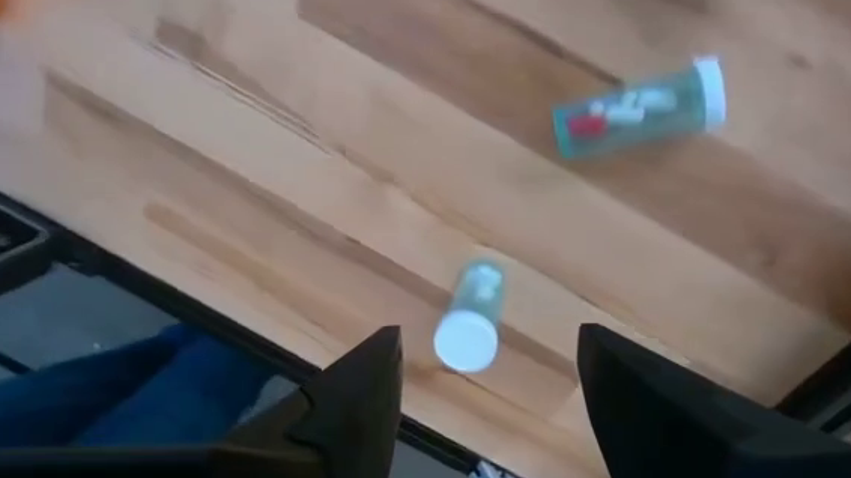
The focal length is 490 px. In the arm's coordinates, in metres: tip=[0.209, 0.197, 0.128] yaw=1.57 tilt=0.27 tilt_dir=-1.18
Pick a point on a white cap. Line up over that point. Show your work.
White cap: at (466, 335)
Where the gripper would land: (547, 174)
Error right in the image ~ -0.023 m
Error up in the image ~ -0.052 m
Image right, in the arm's axes = (cos(yaw), sin(yaw)) = (cos(1.57), sin(1.57)) = (0.001, 1.000)
Image up, in the arm's axes = (-sin(yaw), cos(yaw)) = (-1.000, 0.001)
Move = error right * image right + error up * image up = -0.023 * (0.001, 1.000) + (-0.052) * (-1.000, 0.001) = (0.052, -0.023) m
Target = tip + move = (0.209, 0.197) + (0.052, -0.023) = (0.261, 0.174) m
Distance to move = sqrt(0.052**2 + (-0.023)**2) = 0.057 m
Lined up before moving (within 0.02 m)? 0.057 >= 0.02, so no
